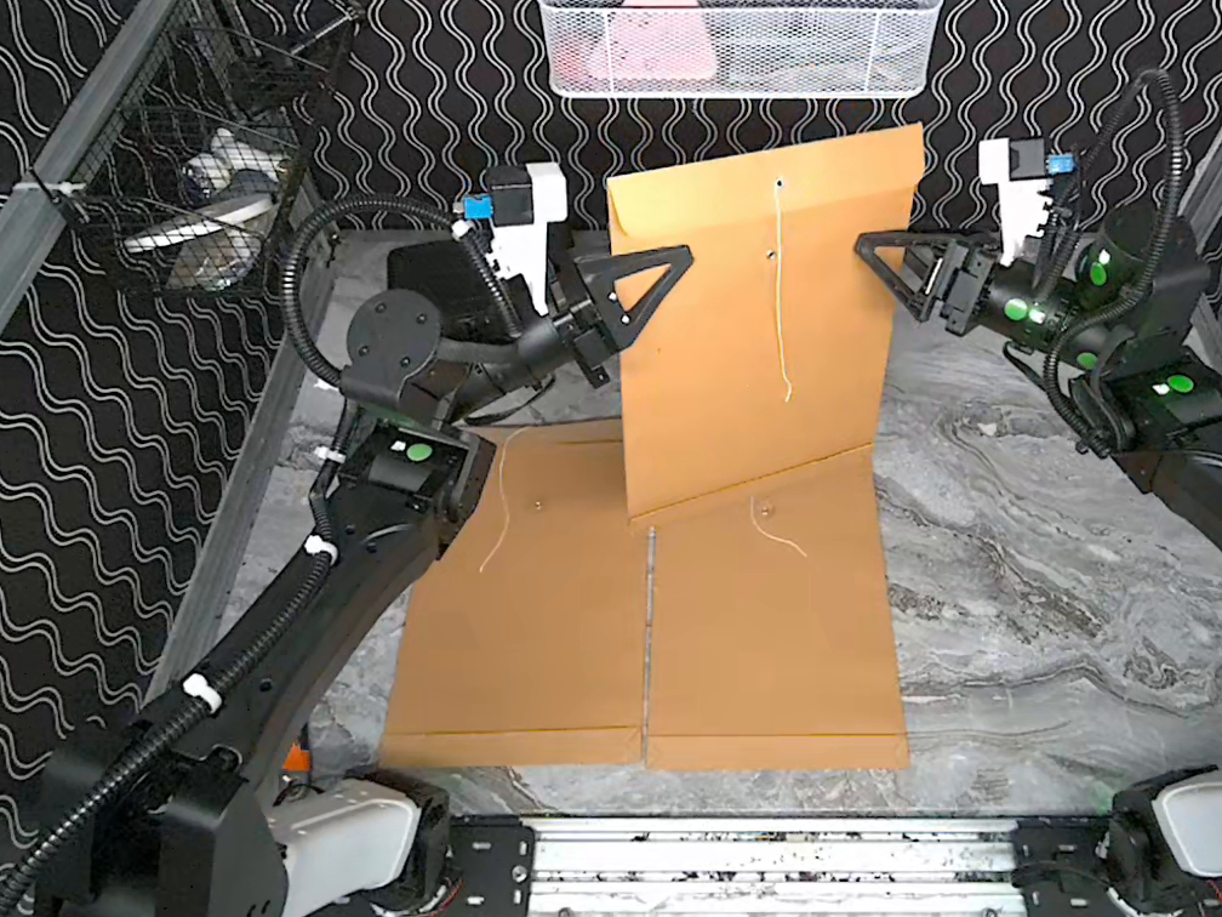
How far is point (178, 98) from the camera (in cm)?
95.1
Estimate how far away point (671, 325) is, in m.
0.648
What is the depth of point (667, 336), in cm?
64.9
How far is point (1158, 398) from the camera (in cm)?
57.2
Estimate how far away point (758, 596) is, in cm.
91.9
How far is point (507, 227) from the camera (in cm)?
56.1
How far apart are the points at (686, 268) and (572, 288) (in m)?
0.085
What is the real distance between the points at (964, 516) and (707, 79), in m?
0.533
